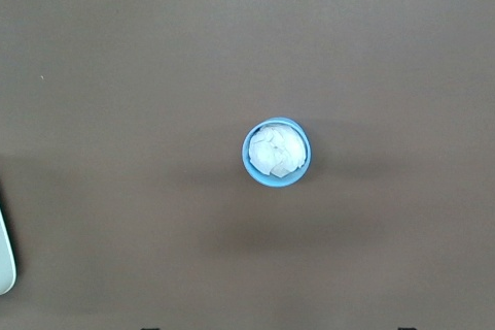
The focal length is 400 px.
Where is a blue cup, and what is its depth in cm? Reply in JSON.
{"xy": [269, 180], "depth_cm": 48.1}
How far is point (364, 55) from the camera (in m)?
0.53
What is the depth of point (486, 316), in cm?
64.7
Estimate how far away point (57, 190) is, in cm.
58.0
